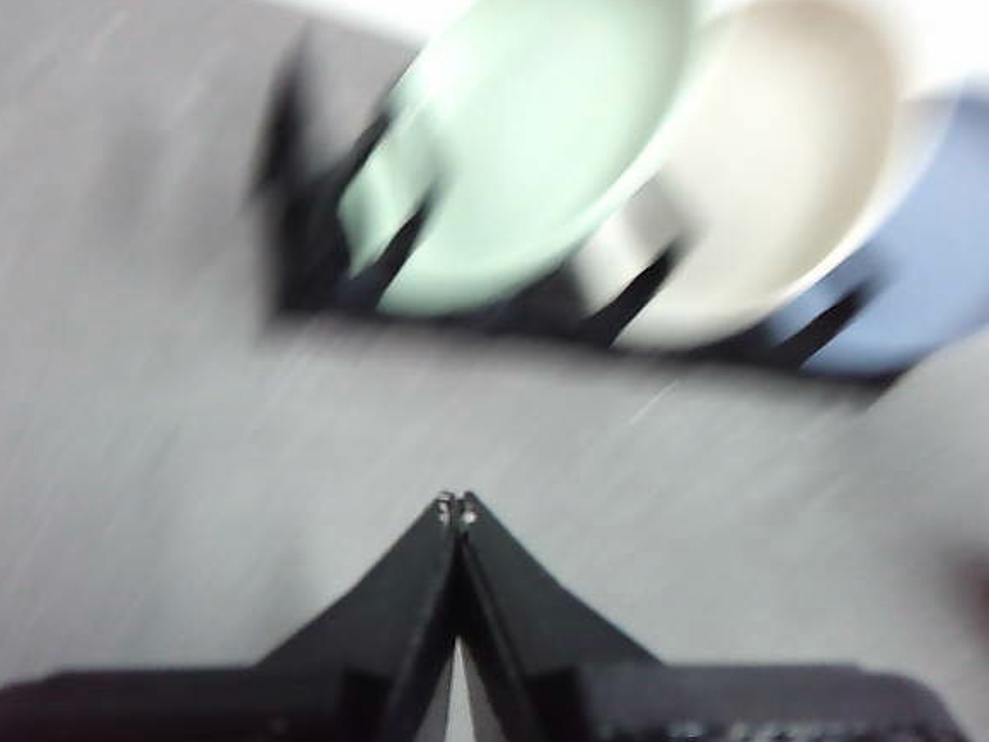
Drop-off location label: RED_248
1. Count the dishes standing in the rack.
There are three dishes in the rack.
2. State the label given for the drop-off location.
RED_248
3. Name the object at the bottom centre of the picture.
A black robot gripper
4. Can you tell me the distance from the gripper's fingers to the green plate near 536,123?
From the end effector fingertips to the green plate near 536,123 it is 0.284 m.
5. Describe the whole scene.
A black gripper with its fingertips together points over a grey surface. Beyond it, pale green, cream and blue dishes stand in a black rack. Much of the view is blurred by motion.
